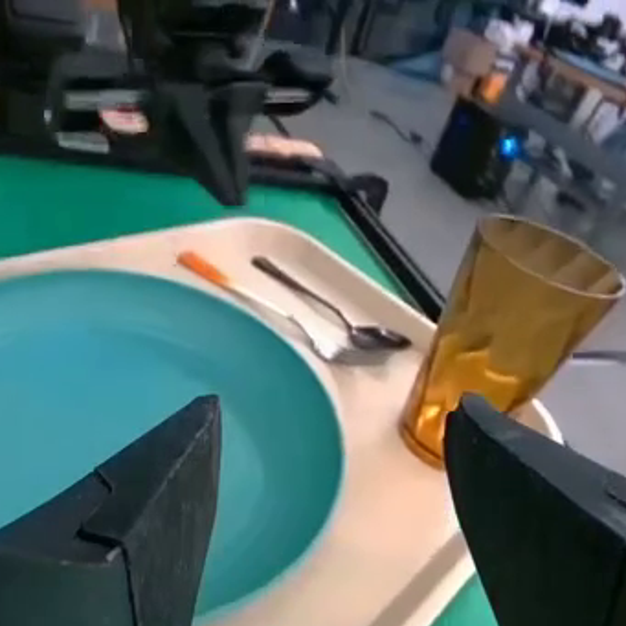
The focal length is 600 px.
1. Relative to the gripper, where exactly is the tray at (x=390, y=505): left/right, above/below, ahead/behind?
[A] 51 mm left, 174 mm down, 207 mm forward
[B] 51 mm right, 174 mm up, 207 mm forward
[C] 51 mm left, 174 mm up, 207 mm forward
[D] 51 mm right, 174 mm down, 207 mm forward
D
2. Measured only along the gripper's pointing direction, how far away from the fingertips is the red-handled fork at (x=206, y=270)?
[A] 765 mm
[B] 395 mm
B
3. How much more must the gripper move forward for its fingers to be level with the metal spoon at (x=375, y=338)?
[A] 364 mm
[B] 195 mm
A
4. what's the side-to-side gap from the fingers to the metal spoon at (x=375, y=338)
[A] 61 mm right
[B] 61 mm left
A
5. Identify whether the red-handled fork at (x=206, y=270) is left or right of the gripper in the image.
[A] right
[B] left
B
